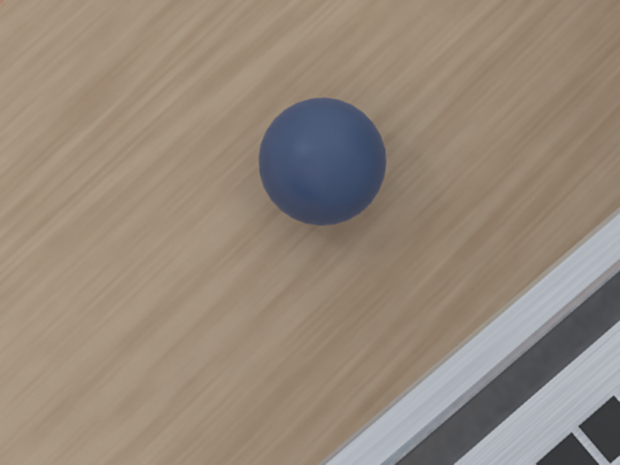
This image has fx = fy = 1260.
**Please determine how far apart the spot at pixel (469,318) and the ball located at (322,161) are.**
0.082 meters

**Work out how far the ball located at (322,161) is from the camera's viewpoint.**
0.399 meters

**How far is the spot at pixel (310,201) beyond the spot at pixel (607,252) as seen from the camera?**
0.183 meters

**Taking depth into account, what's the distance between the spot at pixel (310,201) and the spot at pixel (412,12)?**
0.091 meters

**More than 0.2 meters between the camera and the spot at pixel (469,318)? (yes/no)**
yes

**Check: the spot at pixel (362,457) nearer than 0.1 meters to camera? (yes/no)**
no

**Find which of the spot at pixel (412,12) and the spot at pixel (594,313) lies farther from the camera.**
the spot at pixel (412,12)

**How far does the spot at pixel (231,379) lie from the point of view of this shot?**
0.430 meters

